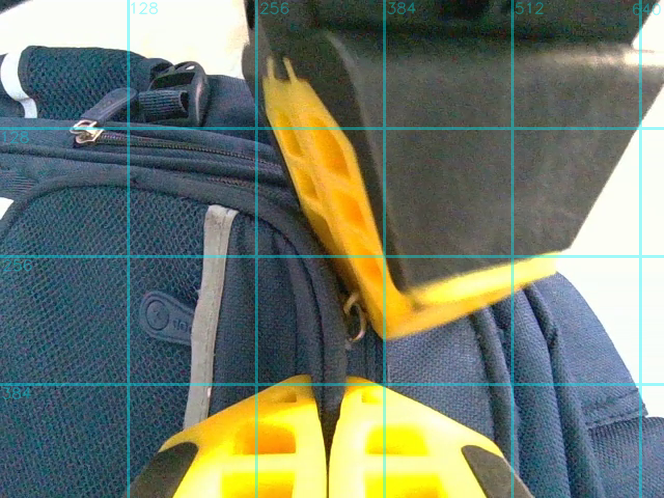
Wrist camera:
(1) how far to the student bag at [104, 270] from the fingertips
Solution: 2.9 inches
